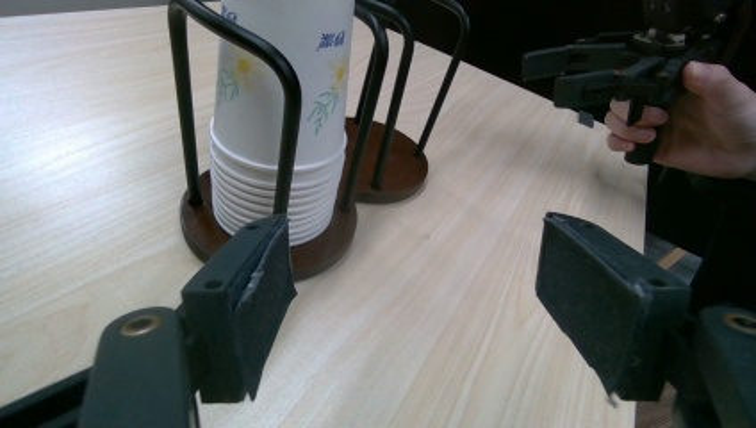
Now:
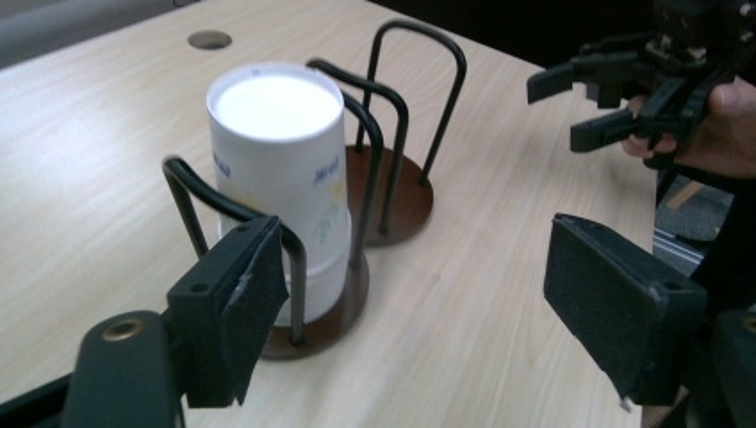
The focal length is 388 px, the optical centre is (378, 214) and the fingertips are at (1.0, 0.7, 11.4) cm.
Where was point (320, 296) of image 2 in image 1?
[305, 214]
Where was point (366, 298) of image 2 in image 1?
[351, 239]
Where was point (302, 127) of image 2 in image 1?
out of view
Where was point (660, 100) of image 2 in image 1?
[640, 67]
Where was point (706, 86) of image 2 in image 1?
[682, 58]
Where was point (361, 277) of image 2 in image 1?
[348, 220]
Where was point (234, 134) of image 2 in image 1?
out of view
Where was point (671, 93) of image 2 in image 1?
[651, 64]
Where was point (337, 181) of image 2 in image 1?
[341, 60]
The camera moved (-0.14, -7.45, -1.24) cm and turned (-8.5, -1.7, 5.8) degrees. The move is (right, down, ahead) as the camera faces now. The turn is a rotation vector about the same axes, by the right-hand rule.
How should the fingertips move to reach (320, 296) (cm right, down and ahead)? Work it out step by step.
In image 1: (305, 214)
Lens distortion: small
With the camera's turn undone = (305, 214) rotated by (8.5, 1.7, -5.8) degrees = (314, 163)
Parallax in y = 163 - 296 = -133 px
Pixels from centre = 163 - 214 = -51 px
Depth = (focal length · move down - pixels from centre · move ahead) / parallax = (388 · (-7.45) - (-51) · (-1.24)) / (-133) = (-2890.6 - 63.24) / (-133) = -2953.84 / (-133) = 22.2 cm
Right of the camera = (x - centre x) · depth / focal length = (320 - 378) · 22.2 / 388 = -3.3 cm
Down from the camera = (y - centre y) · depth / focal length = (296 - 214) · 22.2 / 388 = 4.7 cm
Offset = (right, down, depth) - fingertips = (-3.3, 4.7, 22.2) - (1.0, 0.7, 11.4) = (-4.3, 4.0, 10.8) cm
If I closed now, would that point be between the fingertips? no
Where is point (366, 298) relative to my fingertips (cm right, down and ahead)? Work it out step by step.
In image 1: (351, 239)
Lens distortion: small
With the camera's turn undone = (351, 239) rotated by (8.5, 1.7, -5.8) degrees = (362, 183)
Parallax in y = 183 - 298 = -115 px
Pixels from centre = 183 - 214 = -31 px
Depth = (focal length · move down - pixels from centre · move ahead) / parallax = (388 · (-7.45) - (-31) · (-1.24)) / (-115) = (-2890.6 - 38.44) / (-115) = -2929.04 / (-115) = 25.5 cm
Right of the camera = (x - centre x) · depth / focal length = (366 - 378) · 25.5 / 388 = -0.8 cm
Down from the camera = (y - centre y) · depth / focal length = (298 - 214) · 25.5 / 388 = 5.5 cm
Offset = (right, down, depth) - fingertips = (-0.8, 5.5, 25.5) - (1.0, 0.7, 11.4) = (-1.8, 4.8, 14.1) cm
If I closed now, would that point be between the fingertips? no
